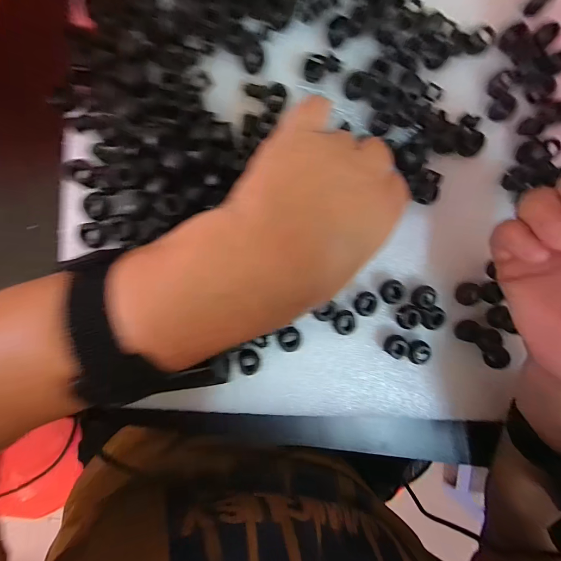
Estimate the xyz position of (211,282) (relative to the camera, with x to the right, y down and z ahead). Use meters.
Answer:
(-0.028, 0.001, 0.127)

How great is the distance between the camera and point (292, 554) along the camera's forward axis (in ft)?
0.64

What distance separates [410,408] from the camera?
242mm

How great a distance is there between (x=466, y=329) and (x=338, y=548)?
18.6 cm

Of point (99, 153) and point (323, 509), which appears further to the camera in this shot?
point (323, 509)

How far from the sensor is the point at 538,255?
0.542 ft

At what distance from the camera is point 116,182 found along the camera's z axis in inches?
7.31

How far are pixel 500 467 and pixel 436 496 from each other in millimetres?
239

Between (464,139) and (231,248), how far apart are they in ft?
0.64

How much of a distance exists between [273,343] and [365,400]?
3.48 inches

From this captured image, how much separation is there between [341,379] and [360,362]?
0.02 metres

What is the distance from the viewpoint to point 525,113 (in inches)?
8.73

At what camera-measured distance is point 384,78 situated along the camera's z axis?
21.1 centimetres

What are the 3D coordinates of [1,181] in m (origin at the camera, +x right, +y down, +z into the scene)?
(-0.231, -0.082, 0.255)

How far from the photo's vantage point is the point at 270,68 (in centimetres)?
20.3

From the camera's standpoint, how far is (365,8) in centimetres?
20.5

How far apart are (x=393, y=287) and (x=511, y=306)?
71 millimetres

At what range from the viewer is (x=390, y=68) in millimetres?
212

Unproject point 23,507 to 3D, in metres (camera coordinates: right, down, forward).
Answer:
(-0.371, 0.328, 0.443)

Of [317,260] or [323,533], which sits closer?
[317,260]

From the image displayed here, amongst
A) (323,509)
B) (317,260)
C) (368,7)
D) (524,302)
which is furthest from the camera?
(323,509)

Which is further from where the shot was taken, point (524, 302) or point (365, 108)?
point (365, 108)

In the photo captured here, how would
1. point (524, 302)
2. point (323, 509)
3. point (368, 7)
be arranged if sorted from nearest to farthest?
point (524, 302), point (368, 7), point (323, 509)
